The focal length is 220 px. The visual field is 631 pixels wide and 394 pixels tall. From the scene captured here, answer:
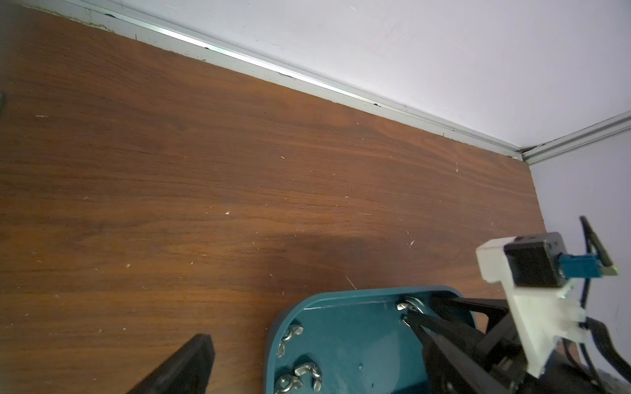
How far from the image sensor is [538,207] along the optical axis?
21.75 inches

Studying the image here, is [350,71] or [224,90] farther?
[350,71]

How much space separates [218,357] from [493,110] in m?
0.585

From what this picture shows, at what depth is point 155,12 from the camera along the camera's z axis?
9.77 inches

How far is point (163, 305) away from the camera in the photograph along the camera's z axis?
0.641 feet

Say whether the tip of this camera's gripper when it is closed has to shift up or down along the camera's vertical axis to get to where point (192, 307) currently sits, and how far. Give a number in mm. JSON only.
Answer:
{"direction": "down", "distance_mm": 30}

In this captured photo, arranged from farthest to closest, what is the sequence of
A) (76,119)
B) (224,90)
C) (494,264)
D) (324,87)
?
(324,87) → (224,90) → (76,119) → (494,264)

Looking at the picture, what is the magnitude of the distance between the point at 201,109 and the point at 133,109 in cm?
6.2

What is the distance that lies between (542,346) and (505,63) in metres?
0.368

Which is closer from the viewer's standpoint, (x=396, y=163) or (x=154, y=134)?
(x=154, y=134)

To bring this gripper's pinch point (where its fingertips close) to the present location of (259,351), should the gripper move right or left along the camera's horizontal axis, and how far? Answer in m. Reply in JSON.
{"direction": "left", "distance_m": 0.055}

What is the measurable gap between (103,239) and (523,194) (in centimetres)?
76.7

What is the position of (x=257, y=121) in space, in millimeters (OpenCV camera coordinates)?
(-73, -108, 278)

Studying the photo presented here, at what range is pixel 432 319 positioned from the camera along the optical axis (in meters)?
0.225

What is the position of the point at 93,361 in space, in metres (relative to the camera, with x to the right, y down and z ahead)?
(-0.172, 0.106, 0.169)

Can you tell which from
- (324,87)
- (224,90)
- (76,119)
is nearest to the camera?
(76,119)

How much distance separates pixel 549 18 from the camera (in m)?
0.273

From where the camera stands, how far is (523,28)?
0.284m

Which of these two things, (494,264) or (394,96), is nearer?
(494,264)

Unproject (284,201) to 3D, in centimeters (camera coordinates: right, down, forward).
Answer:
(-3.8, -1.3, 26.6)

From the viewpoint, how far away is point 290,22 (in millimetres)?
270

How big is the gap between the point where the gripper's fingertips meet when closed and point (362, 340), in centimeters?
19.6

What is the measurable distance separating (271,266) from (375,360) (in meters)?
0.162

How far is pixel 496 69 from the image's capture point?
1.129ft

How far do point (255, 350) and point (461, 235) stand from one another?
0.376 meters

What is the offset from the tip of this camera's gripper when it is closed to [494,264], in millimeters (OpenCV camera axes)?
(137, -14, 75)

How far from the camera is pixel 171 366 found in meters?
0.071
